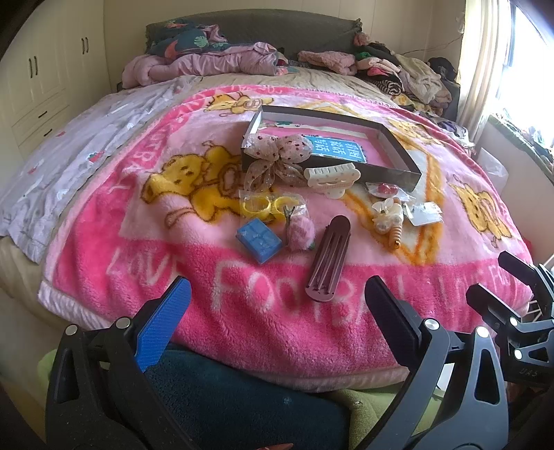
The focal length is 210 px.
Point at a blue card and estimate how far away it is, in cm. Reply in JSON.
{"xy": [349, 150], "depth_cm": 38.6}
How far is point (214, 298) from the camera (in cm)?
19.1
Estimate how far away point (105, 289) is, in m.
0.179
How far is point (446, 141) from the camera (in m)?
0.550
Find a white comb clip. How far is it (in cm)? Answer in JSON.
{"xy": [331, 180], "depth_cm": 27.8}
